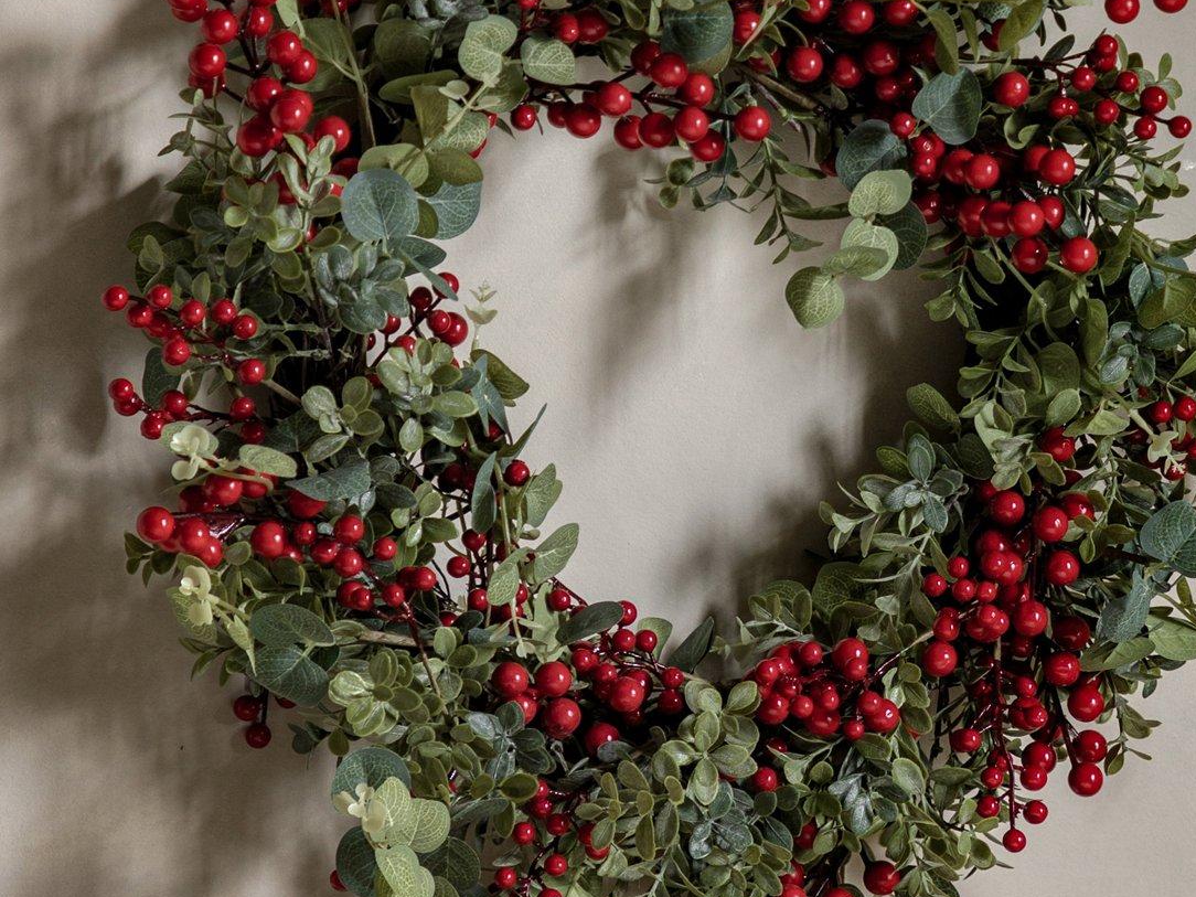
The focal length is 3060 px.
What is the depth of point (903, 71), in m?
1.187
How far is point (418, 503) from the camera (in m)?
1.091
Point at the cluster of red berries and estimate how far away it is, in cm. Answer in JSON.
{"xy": [1017, 650], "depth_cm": 119.2}
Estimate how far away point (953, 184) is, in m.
1.204
